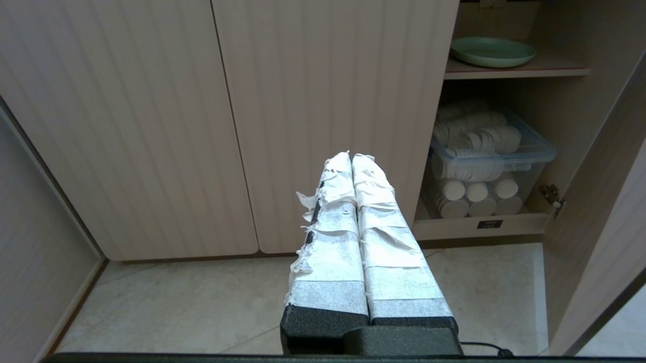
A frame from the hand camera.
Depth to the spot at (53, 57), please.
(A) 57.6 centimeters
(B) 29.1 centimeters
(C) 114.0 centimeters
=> (A) 57.6 centimeters
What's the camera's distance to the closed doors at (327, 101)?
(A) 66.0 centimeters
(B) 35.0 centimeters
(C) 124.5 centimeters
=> (A) 66.0 centimeters
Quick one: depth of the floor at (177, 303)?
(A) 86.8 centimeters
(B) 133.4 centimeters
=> (A) 86.8 centimeters
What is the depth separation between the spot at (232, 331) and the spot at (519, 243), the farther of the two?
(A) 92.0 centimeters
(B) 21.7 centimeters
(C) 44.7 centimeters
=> (B) 21.7 centimeters
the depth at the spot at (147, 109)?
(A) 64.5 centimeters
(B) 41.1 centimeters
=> (A) 64.5 centimeters
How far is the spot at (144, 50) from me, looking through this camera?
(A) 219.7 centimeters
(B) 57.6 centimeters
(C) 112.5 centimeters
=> (B) 57.6 centimeters
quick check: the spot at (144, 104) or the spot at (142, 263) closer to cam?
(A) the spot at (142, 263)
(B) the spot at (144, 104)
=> (B) the spot at (144, 104)
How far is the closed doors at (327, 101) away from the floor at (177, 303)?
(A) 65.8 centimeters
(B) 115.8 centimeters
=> (A) 65.8 centimeters
